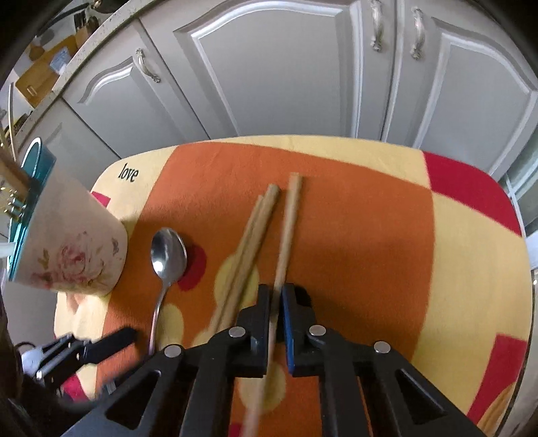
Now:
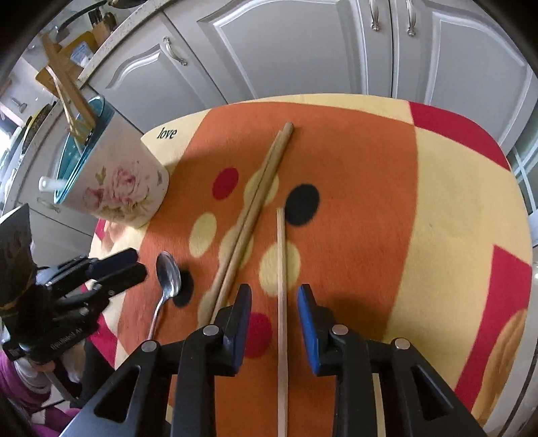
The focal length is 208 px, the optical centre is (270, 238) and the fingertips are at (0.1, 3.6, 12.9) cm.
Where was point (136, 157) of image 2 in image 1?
[83, 226]
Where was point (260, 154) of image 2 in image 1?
[236, 228]
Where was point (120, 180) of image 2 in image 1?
[67, 260]
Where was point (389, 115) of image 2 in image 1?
[403, 175]
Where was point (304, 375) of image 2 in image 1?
out of view
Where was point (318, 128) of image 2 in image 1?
[313, 193]
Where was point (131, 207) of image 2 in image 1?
[87, 284]
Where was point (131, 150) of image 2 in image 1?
[76, 216]
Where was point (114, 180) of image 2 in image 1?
[60, 262]
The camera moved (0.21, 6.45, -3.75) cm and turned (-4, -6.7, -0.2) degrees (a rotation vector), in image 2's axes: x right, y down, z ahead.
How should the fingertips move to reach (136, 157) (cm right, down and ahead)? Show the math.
In image 1: (83, 226)
Lens distortion: too large to triangulate
Estimated depth ~ 16.9 cm
Right of the camera ~ -13.8 cm
Down from the camera ~ -8.3 cm
From the fingertips = (right, down, depth) - fingertips = (-13.8, -8.3, 16.9) - (0.1, 3.6, 12.9) = (-13.9, -11.9, 4.0) cm
If I closed now, would that point be between the fingertips? no
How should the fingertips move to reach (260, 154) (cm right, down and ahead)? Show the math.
In image 1: (236, 228)
Lens distortion: too large to triangulate
Estimated depth ~ 19.0 cm
Right of the camera ~ -1.0 cm
Down from the camera ~ -8.2 cm
From the fingertips = (right, down, depth) - fingertips = (-1.0, -8.2, 19.0) - (0.1, 3.6, 12.9) = (-1.1, -11.8, 6.1) cm
If I closed now, would that point be between the fingertips? no
